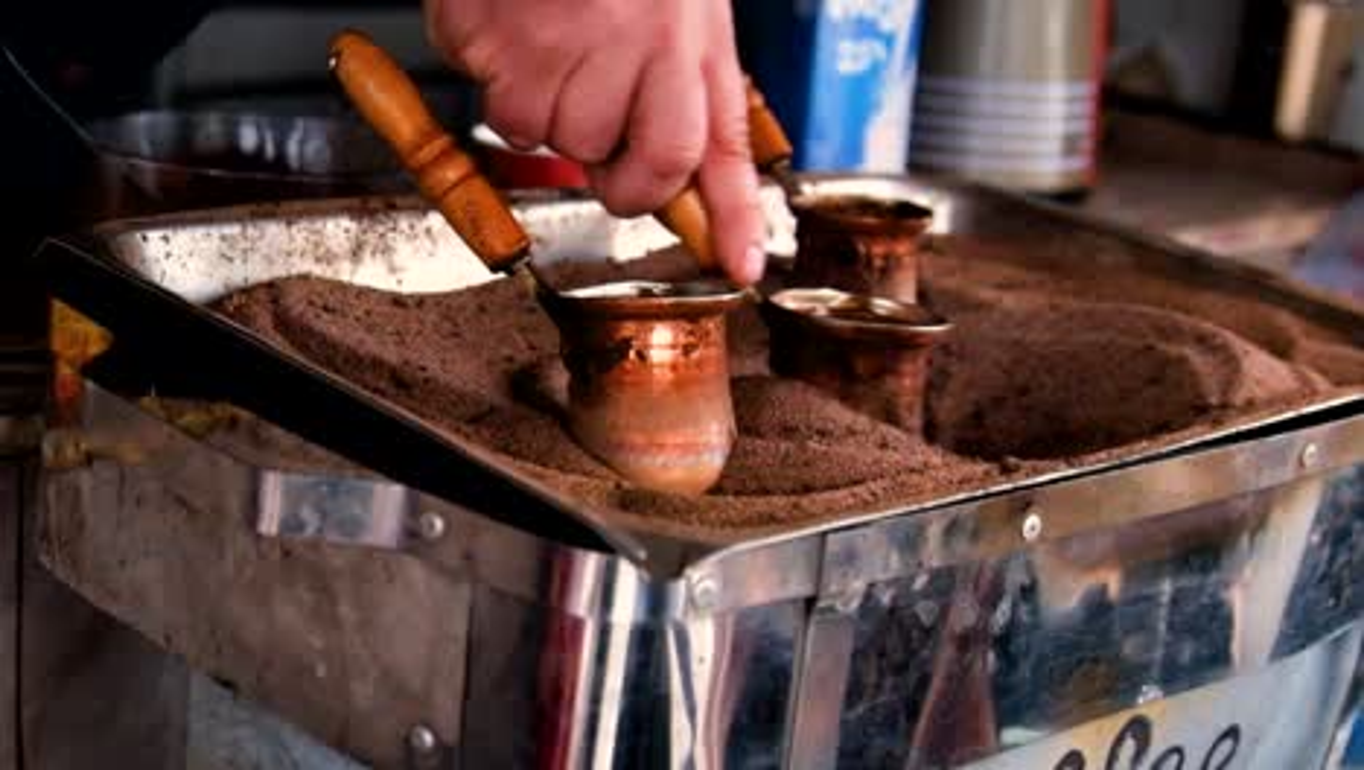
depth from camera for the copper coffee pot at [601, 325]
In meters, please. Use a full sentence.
By my estimate, the copper coffee pot at [601, 325] is 1.078 meters from the camera.
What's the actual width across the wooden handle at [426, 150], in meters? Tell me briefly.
The wooden handle at [426, 150] is approximately 0.018 meters in width.
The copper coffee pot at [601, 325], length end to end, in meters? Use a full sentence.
The object referred to as the copper coffee pot at [601, 325] is roughly 0.192 meters long.
